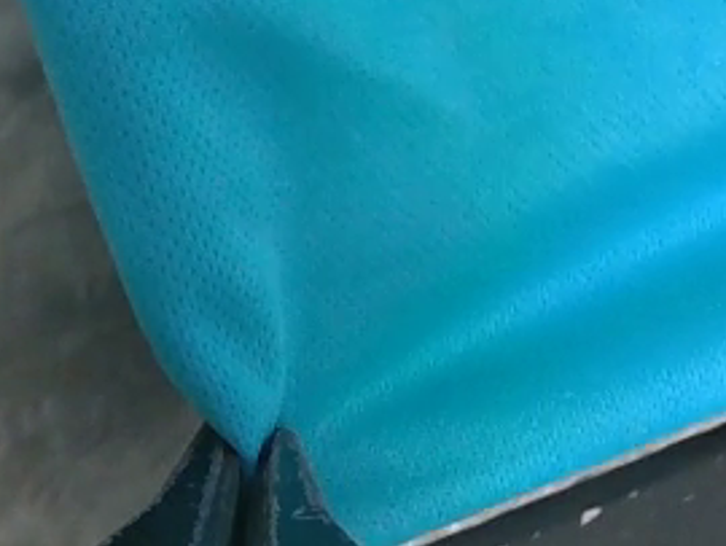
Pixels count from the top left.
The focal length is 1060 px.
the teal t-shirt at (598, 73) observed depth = 17.3 cm.
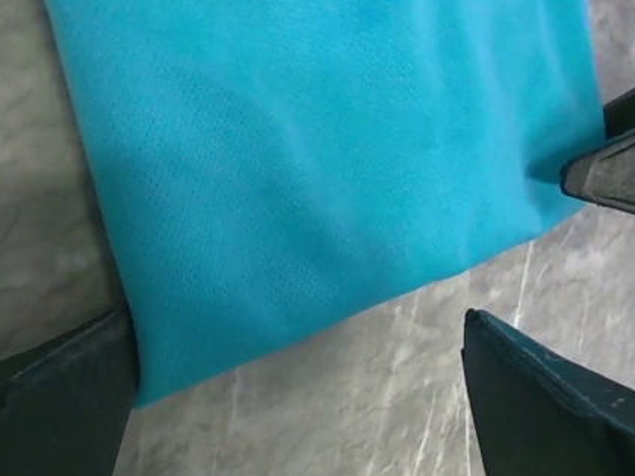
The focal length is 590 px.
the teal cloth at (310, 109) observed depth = 17.2 cm.
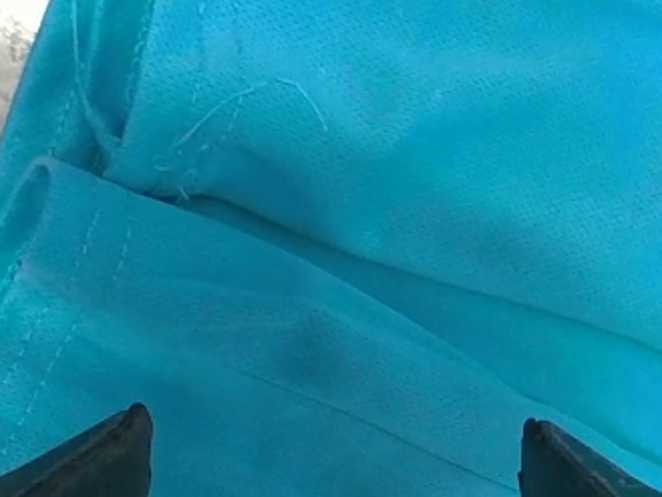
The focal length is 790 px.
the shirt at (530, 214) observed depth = 19.0 cm.
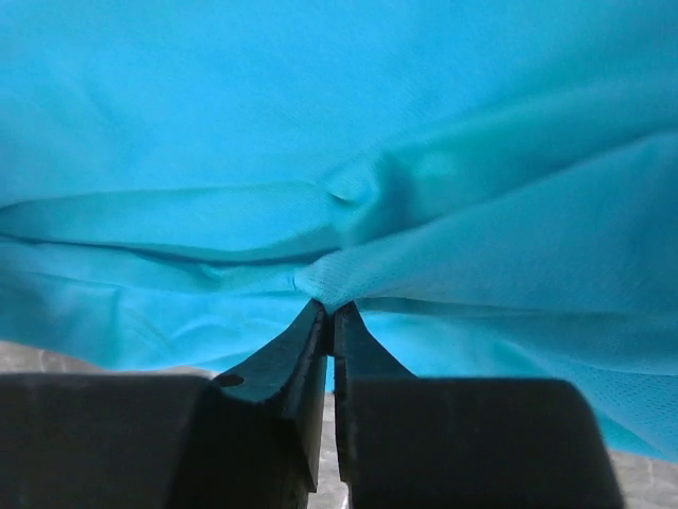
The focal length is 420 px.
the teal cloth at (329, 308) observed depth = 12.6 cm.
